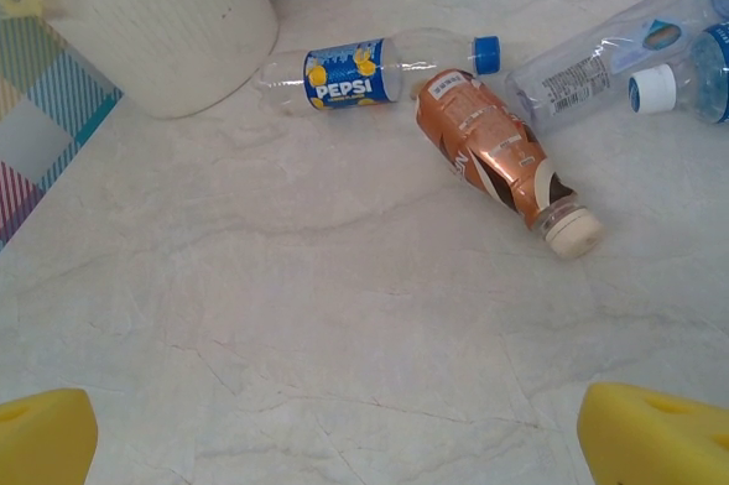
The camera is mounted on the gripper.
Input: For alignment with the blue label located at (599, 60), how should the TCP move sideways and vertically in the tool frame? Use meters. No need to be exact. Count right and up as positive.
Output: [+0.19, +0.03]
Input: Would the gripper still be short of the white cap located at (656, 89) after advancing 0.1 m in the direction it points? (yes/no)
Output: yes
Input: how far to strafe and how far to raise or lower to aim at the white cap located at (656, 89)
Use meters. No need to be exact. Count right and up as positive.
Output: [+0.22, +0.01]
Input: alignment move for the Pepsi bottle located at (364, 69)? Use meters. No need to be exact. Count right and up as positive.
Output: [+0.03, +0.01]
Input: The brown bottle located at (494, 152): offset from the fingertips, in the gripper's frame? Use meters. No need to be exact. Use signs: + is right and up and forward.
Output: [+0.11, -0.03, +0.25]
